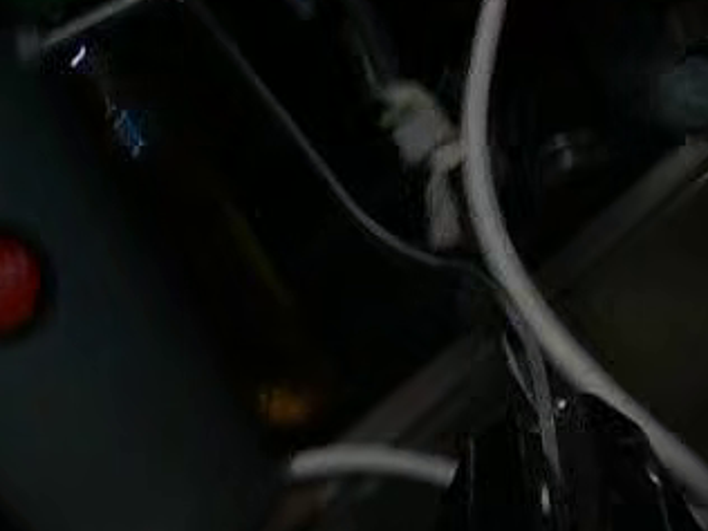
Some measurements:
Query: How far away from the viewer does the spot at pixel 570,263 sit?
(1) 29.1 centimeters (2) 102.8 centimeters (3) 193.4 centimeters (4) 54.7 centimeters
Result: (4)
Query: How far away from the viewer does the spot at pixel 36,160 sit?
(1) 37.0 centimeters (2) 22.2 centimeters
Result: (1)
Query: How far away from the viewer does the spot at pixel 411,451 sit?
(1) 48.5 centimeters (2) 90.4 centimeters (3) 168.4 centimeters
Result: (1)
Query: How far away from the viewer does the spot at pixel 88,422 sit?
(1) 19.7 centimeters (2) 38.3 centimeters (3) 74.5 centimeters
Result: (2)
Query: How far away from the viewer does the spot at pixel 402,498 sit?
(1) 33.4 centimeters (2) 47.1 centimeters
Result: (2)
